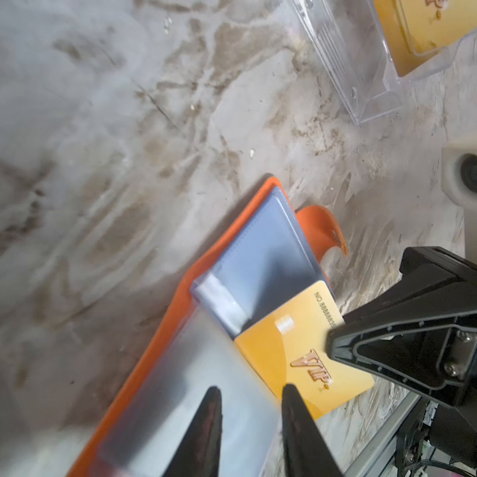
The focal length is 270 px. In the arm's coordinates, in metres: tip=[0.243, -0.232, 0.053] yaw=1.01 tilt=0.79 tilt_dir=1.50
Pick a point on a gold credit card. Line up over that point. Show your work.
Gold credit card: at (287, 351)
Spot straight below the gripper: (189, 359)
Error right in the image ≈ 0.049 m
Error up in the image ≈ -0.006 m, ignoring height (the point only appears above the landing spot because of the viewpoint)
Image right, in the arm's axes = (cos(yaw), sin(yaw)) = (cos(1.01), sin(1.01)) = (0.532, 0.847)
Image up, in the arm's axes = (-sin(yaw), cos(yaw)) = (-0.847, 0.532)
Move = error right × image right + error up × image up = 0.049 × (0.532, 0.847) + (-0.006) × (-0.847, 0.532) = (0.031, 0.038) m
Target = tip + move = (0.243, -0.232) + (0.031, 0.038) = (0.274, -0.194) m
Length of the move = √(0.031² + 0.038²) = 0.049 m
Already lined up (within 0.02 m)? 0.049 ≥ 0.02, so no
